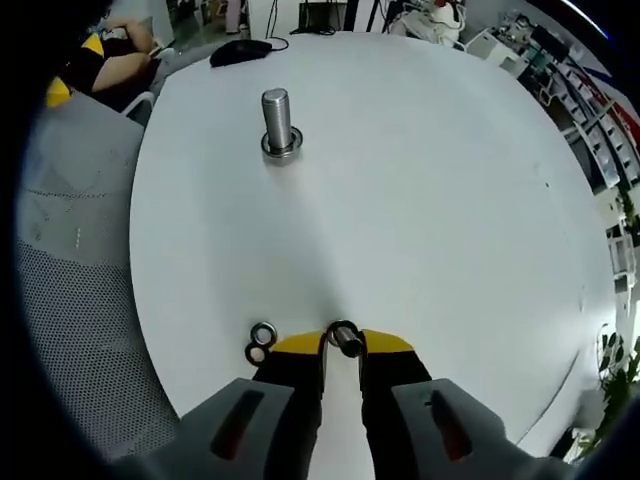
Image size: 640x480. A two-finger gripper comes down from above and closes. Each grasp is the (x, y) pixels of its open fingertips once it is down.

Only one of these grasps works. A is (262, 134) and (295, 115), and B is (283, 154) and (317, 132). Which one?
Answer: A

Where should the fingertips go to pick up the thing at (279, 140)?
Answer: [[253, 130], [304, 119]]

